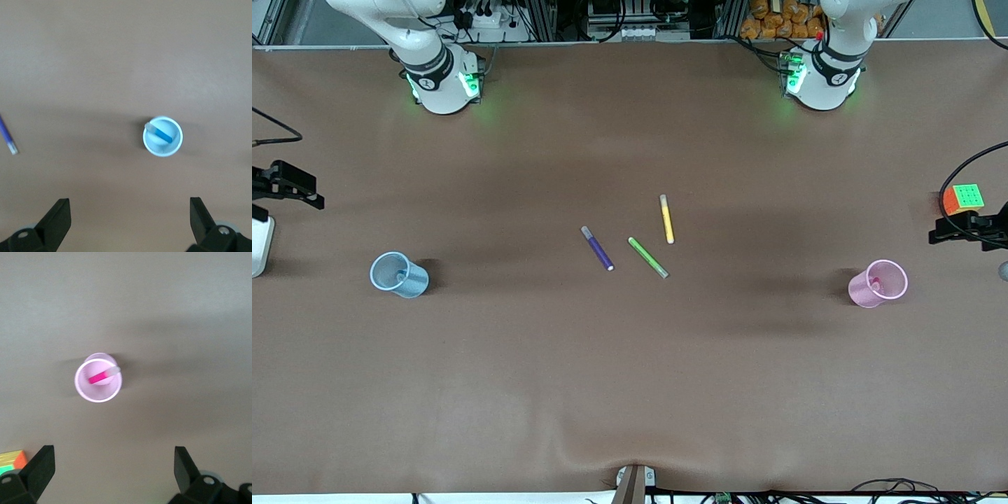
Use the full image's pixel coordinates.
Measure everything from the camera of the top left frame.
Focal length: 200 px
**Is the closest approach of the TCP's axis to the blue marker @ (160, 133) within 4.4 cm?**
nope

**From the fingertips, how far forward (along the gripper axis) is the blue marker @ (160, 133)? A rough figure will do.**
33 cm

